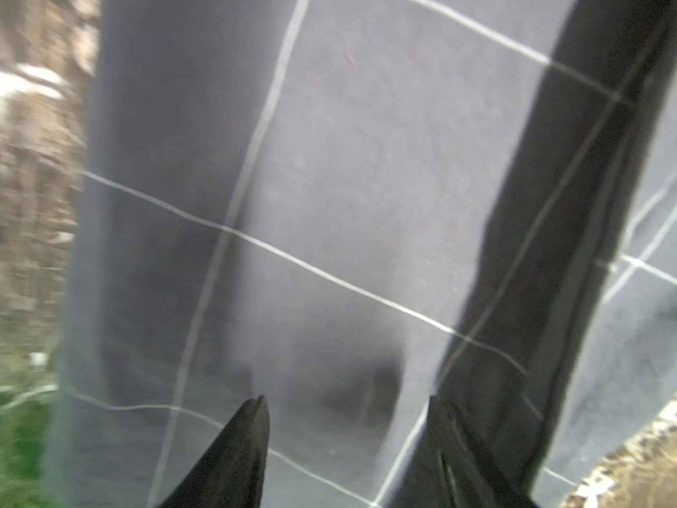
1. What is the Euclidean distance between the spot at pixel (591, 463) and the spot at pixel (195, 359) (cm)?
Straight line: 16.7 cm.
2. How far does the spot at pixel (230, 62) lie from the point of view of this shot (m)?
It's roughly 0.089 m from the lens.
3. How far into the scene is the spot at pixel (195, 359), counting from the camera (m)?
Depth: 0.129 m.
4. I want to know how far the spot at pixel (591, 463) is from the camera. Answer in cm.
It's 11.3 cm away.
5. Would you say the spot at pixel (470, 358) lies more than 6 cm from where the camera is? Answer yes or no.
yes
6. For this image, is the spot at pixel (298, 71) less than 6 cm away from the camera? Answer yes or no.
no
